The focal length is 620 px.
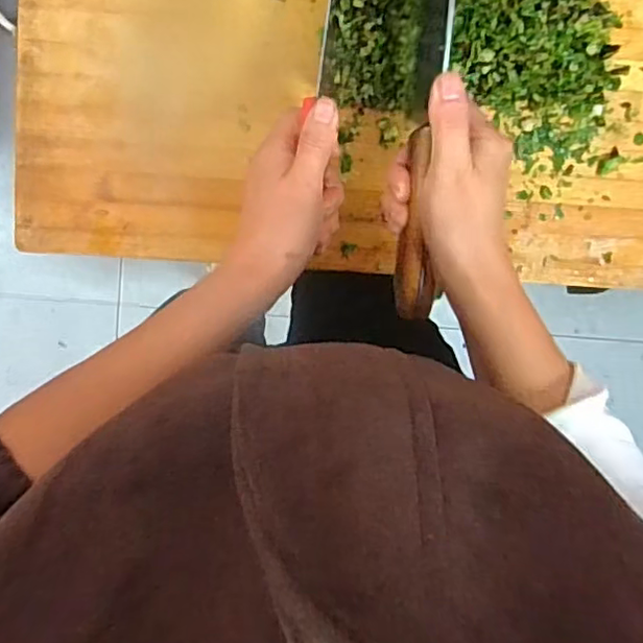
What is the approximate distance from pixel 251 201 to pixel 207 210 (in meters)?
0.10

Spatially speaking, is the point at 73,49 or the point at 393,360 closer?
the point at 393,360

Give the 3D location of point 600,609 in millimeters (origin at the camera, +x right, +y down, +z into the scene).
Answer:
(72, 72, 190)

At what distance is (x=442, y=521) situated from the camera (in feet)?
0.65

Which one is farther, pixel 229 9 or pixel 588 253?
pixel 588 253

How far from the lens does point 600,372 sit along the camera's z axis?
135.3 centimetres

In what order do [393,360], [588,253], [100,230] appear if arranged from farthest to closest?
[588,253] → [100,230] → [393,360]

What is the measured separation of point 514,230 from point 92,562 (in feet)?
1.26

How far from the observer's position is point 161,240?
436mm

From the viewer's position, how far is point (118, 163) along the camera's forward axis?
414 millimetres

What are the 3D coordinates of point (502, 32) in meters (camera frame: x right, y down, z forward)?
(0.117, -0.191, 0.392)

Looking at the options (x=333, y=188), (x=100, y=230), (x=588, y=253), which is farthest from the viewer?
(x=588, y=253)

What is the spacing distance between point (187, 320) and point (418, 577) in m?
0.19

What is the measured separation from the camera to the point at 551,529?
0.20 m

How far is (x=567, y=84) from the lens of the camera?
1.398 ft

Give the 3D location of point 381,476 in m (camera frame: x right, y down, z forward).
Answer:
(0.016, 0.042, 0.197)

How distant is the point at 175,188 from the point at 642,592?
34.6 centimetres

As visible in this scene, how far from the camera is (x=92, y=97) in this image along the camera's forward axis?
0.40 m

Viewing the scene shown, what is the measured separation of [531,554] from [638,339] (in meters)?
1.29

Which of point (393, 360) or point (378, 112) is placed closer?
point (393, 360)

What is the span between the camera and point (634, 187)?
1.557 ft

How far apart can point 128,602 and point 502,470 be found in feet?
0.39

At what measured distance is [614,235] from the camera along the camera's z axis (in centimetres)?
48.6
